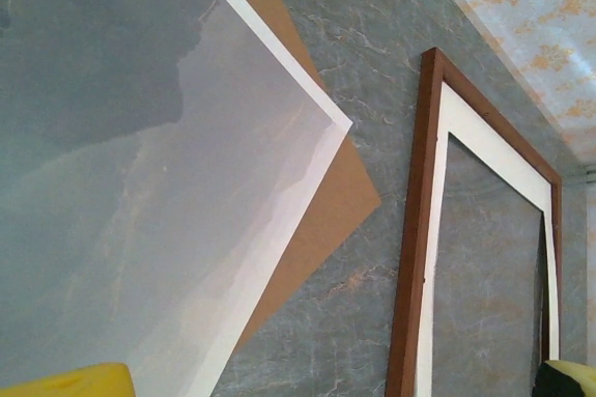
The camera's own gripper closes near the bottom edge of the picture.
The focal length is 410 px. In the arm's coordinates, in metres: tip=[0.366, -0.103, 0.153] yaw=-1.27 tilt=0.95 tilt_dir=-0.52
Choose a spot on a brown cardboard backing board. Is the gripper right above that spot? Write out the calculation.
Brown cardboard backing board: pixel (346, 197)
Where the gripper would land: (125, 337)
Gap right in the picture: about 0.149 m
Gap up in the picture: about 0.089 m
Picture right, in the arm's axes = (cos(yaw), sin(yaw)) = (cos(-1.27), sin(-1.27)) = (0.296, -0.955)
Picture up, in the arm's axes = (-sin(yaw), cos(yaw)) = (0.955, 0.296)
Move = gap right * picture right + gap up * picture up = 0.149 * (0.296, -0.955) + 0.089 * (0.955, 0.296) = (0.129, -0.116) m
Goal = tip + move = (0.366, -0.103) + (0.129, -0.116) = (0.495, -0.219) m
Distance to move = sqrt(0.129^2 + (-0.116)^2) = 0.173 m
Lined up (within 0.02 m)? 0.173 >= 0.02, so no
